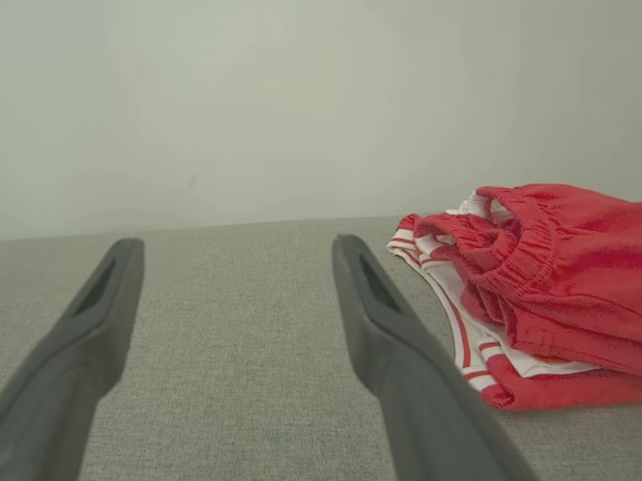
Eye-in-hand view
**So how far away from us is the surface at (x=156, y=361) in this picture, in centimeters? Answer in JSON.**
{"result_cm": 27.5}

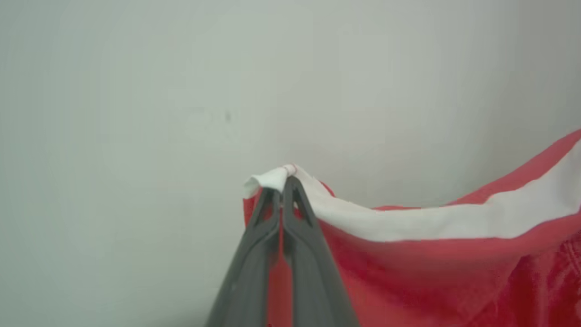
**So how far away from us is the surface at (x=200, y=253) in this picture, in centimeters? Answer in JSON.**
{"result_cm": 40.3}

